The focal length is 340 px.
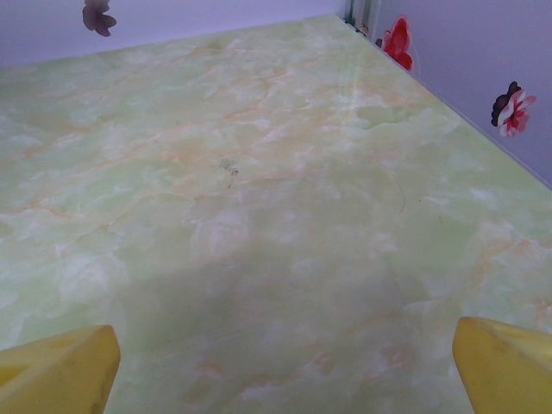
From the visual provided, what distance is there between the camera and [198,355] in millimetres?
149

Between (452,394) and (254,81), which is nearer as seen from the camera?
(452,394)

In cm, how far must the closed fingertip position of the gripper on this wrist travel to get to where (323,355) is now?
6.5

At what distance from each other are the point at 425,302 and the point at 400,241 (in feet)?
0.118

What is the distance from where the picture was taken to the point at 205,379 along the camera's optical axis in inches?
5.61

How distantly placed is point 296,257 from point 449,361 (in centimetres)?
8.5

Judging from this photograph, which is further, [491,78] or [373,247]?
[491,78]

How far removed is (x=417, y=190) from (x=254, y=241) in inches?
4.25

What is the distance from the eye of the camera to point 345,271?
0.574 ft

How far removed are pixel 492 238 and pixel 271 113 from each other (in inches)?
6.98

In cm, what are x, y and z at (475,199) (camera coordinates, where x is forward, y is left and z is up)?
(20.5, -12.1, 0.5)

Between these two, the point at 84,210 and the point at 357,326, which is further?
the point at 84,210

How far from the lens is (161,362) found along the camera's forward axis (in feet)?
0.482

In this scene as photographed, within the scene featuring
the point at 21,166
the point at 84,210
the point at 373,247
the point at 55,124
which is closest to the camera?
the point at 373,247

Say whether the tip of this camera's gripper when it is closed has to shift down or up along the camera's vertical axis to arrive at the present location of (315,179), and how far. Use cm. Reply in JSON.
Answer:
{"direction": "up", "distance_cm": 5.5}

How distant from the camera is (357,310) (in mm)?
161

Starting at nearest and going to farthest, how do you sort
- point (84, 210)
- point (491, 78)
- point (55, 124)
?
point (84, 210), point (55, 124), point (491, 78)

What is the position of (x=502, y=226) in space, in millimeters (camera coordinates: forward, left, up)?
(192, -129, -11)

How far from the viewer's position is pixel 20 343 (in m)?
0.153

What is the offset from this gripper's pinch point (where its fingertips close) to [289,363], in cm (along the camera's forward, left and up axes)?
(5.3, -0.3, -3.2)

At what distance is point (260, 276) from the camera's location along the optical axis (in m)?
0.174

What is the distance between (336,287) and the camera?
6.66 inches

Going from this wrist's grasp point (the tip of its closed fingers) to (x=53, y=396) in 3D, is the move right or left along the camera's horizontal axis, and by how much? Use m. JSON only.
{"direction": "left", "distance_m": 0.049}

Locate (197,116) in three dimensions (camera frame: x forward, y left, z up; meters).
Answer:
(0.269, 0.065, 0.073)

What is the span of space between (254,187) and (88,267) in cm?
10.4

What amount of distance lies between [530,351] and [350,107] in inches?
9.13

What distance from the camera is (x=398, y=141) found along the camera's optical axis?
243 millimetres
